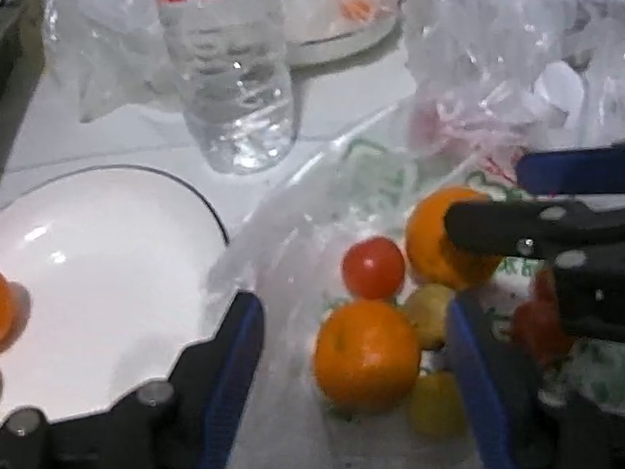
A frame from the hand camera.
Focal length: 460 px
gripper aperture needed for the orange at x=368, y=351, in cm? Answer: Around 3.8 centimeters across.
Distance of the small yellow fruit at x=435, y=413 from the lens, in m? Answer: The small yellow fruit at x=435, y=413 sits about 0.145 meters away.
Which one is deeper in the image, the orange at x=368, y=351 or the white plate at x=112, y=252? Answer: I'd go with the white plate.
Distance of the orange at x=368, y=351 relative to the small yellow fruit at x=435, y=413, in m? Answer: The distance is about 0.033 meters.
